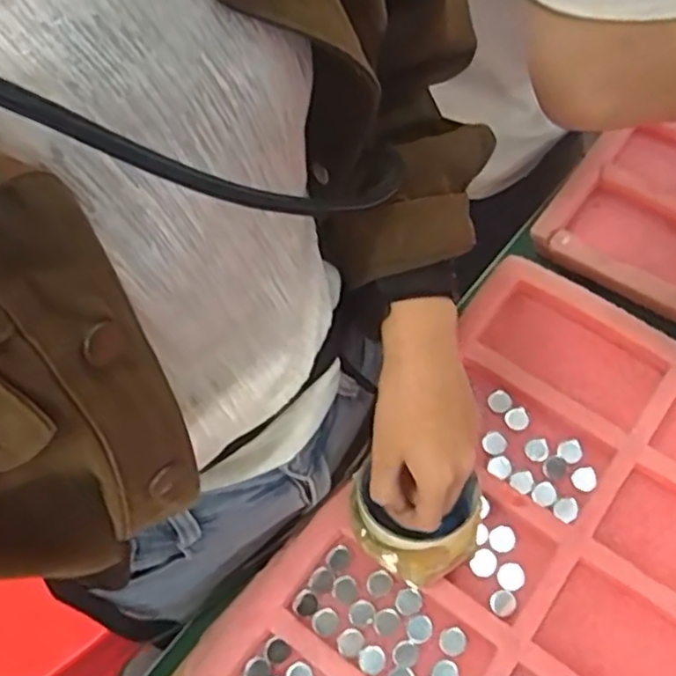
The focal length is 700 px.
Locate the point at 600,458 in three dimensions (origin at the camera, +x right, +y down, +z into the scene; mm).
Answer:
(194, 89, 486)

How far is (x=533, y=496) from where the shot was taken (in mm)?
487

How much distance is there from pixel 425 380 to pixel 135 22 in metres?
0.235

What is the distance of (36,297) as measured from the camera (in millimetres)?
213

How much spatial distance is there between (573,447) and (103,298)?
37.3cm

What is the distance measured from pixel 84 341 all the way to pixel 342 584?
1.044 ft

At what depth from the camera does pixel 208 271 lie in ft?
0.890

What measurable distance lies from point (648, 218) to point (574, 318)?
0.469ft

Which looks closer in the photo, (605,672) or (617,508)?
(605,672)

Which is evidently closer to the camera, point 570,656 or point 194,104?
point 194,104

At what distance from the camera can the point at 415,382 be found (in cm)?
38.7

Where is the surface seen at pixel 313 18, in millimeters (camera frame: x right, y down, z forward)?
(-6, -103, 239)

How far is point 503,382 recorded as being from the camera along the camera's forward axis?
524mm

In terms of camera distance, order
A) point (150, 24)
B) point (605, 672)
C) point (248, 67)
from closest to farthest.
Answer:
point (150, 24) → point (248, 67) → point (605, 672)

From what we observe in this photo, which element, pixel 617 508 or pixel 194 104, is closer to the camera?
pixel 194 104

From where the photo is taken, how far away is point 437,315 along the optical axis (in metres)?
0.392

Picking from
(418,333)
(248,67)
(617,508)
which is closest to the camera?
(248,67)

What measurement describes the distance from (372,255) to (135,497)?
171mm

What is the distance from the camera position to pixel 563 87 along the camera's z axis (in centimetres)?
36.5

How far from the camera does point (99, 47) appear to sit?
7.96 inches

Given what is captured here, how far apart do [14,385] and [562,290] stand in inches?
17.02

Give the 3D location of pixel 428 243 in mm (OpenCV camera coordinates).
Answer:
(52, -51, 386)

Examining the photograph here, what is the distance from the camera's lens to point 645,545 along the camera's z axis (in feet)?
1.547
